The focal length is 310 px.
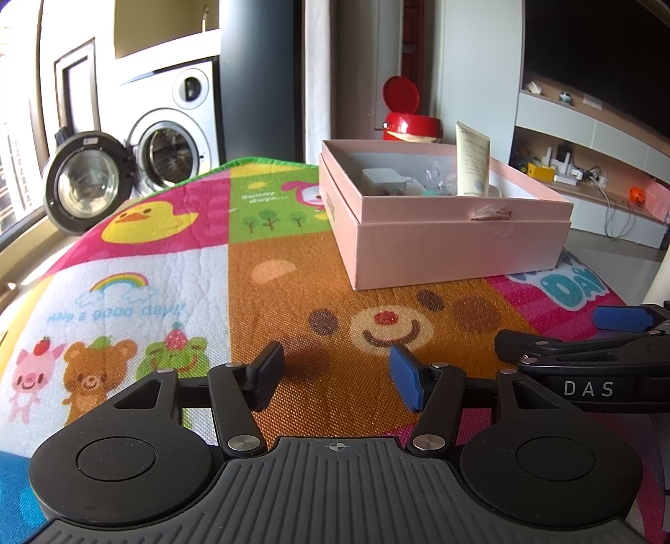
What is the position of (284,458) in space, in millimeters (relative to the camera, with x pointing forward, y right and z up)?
(56, -11, -38)

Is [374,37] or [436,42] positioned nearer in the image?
[374,37]

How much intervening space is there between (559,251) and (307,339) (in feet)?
0.77

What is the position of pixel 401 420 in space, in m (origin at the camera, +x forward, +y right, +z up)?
(0.136, 0.031, -0.069)

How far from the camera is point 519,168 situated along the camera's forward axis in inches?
63.11

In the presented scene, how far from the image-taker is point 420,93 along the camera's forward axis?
1.42 m

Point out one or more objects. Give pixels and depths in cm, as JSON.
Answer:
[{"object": "colourful play mat", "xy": [168, 260], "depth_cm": 24.8}, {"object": "white block", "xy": [383, 178], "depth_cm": 28.8}, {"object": "open door", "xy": [96, 176], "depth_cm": 116.1}, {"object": "cream tube", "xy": [472, 159], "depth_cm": 27.4}, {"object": "pink cardboard box", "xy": [452, 247], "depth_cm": 21.0}]

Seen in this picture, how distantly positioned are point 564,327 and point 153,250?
35.6cm

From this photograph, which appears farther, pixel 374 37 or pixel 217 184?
pixel 374 37

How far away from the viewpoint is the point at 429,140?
1.09 m

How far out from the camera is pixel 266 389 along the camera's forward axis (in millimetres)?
112

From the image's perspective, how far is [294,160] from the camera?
3.933 ft

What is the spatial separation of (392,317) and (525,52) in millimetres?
1827

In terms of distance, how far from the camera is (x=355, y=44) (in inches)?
43.29

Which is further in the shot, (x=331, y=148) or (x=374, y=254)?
(x=331, y=148)

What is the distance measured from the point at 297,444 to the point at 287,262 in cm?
19.7

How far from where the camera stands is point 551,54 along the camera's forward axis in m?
1.09

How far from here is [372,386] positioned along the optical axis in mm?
154
